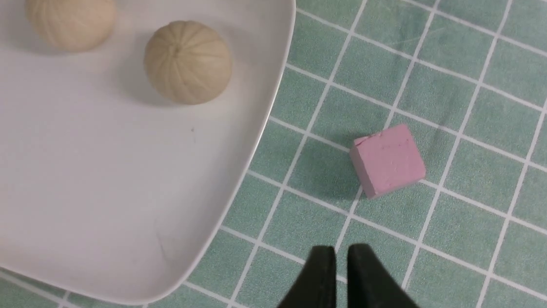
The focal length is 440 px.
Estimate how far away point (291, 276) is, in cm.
28.7
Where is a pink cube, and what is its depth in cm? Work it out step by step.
Pixel: (386, 159)
Opposite edges: (377, 133), (397, 189)
Span in pixels = √((397 - 377)² + (189 - 133)²) = 59 px
True span ≈ 3.6 cm
Depth = focal length · true span / span in pixels = 440 · 3.6 / 59 = 26.8 cm
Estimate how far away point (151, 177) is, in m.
0.285
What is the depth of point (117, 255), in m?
0.275
